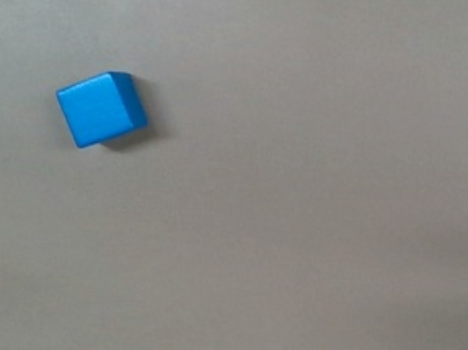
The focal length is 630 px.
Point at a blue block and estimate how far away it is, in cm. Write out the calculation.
Pixel: (103, 108)
Edge pixels: (67, 121), (137, 94)
Size in pixels = sqrt((137 - 67)^2 + (121 - 94)^2) = 75 px
True size: about 6.1 cm
Depth = focal length * true size / size in pixels = 630 * 6.1 / 75 = 51.2 cm
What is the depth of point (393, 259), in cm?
57.6
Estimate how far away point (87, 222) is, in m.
0.571
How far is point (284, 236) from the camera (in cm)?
57.3
